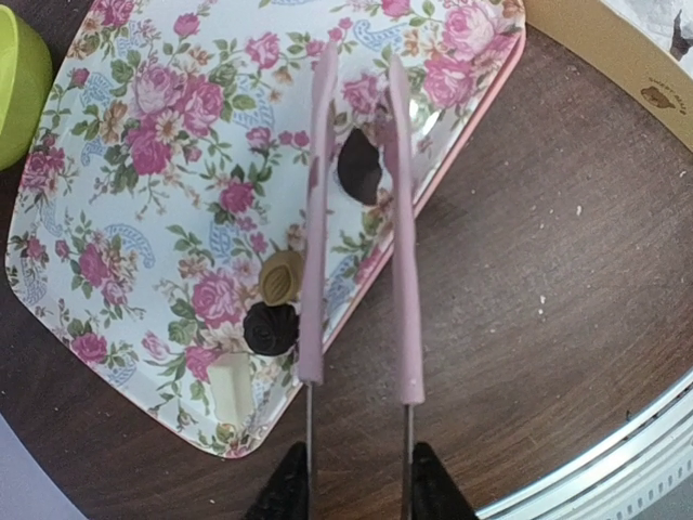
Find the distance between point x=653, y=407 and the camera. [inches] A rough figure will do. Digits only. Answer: 7
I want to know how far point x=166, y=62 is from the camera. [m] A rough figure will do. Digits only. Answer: 0.15
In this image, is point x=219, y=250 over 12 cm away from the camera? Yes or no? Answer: yes
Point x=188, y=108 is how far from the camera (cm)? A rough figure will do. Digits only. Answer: 16
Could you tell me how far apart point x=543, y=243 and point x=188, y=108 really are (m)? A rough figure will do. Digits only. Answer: 0.19
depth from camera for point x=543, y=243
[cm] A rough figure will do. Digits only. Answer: 17
